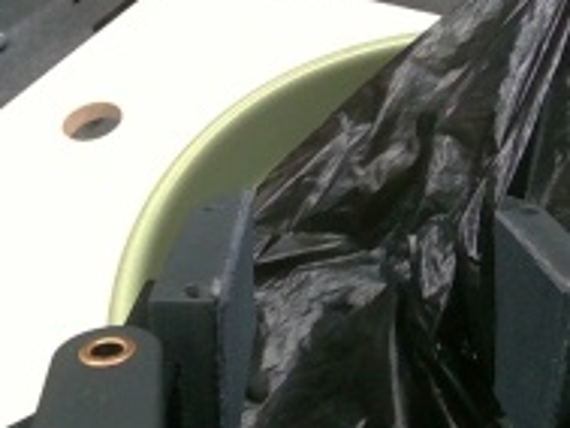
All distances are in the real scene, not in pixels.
The vector from the spot at x=369, y=22 to the spot at x=553, y=25 has a length of 48.5 centimeters.
The spot at x=110, y=137 is at a depth of 52.2 centimeters.
In camera coordinates, the spot at x=369, y=22 has a depth of 59.1 centimeters.
